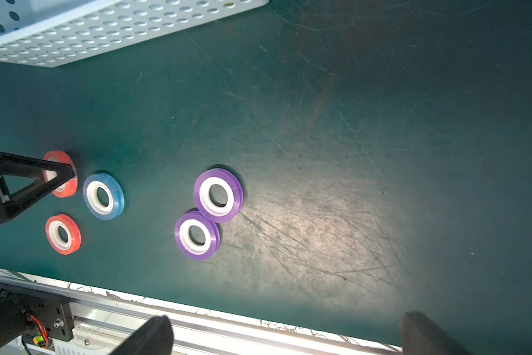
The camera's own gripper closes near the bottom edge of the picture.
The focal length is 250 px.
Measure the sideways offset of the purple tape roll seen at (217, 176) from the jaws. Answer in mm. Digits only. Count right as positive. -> -67
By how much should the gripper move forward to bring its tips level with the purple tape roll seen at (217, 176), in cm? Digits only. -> 17.3
